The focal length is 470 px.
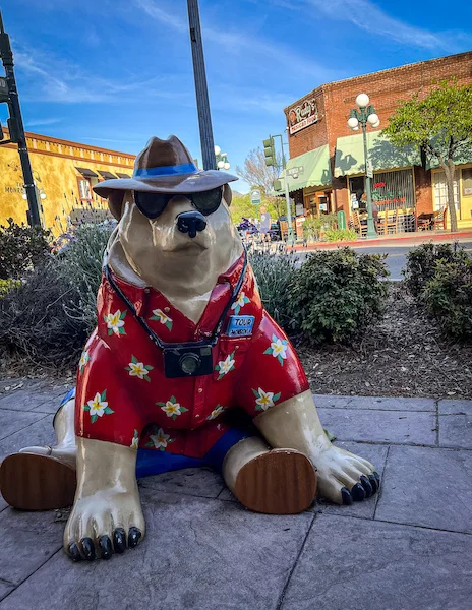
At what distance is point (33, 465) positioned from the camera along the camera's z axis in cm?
178

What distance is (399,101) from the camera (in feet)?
52.9

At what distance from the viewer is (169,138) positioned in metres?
1.69

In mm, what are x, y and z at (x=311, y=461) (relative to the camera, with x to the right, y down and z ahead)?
(295, 607, 1829)

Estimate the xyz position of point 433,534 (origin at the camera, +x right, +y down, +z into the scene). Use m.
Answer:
(0.64, 0.74, 1.51)

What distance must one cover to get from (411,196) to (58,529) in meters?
19.5

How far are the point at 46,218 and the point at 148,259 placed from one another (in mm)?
25590

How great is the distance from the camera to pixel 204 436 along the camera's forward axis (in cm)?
203

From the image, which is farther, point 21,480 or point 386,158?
point 386,158

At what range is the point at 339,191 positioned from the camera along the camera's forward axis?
64.5ft

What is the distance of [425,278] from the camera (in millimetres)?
4562

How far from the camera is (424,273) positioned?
180 inches

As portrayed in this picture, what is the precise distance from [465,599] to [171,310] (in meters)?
1.18

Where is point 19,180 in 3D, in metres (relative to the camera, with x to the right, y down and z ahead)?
(-10.90, -6.28, 23.73)

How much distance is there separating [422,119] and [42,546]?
16.3m

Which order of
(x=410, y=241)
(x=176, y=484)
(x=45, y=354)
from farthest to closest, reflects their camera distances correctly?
(x=410, y=241), (x=45, y=354), (x=176, y=484)

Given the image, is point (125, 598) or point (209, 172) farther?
point (209, 172)

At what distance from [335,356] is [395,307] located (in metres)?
1.46

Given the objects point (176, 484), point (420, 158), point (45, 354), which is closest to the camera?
point (176, 484)

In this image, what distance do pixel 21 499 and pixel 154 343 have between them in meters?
0.84

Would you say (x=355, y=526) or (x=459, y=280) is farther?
(x=459, y=280)

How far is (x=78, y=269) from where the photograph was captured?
4.59 metres

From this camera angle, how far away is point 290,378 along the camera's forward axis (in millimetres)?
1887
